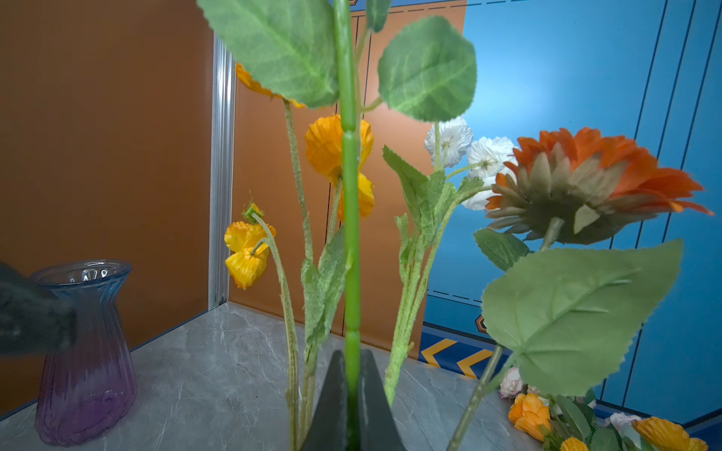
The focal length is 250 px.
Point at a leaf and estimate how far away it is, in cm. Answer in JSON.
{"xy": [570, 303], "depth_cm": 13.1}
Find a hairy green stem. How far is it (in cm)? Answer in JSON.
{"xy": [309, 249], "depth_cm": 15.2}
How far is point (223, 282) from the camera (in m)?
0.797
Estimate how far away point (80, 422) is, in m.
0.356
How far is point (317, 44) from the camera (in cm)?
7.0
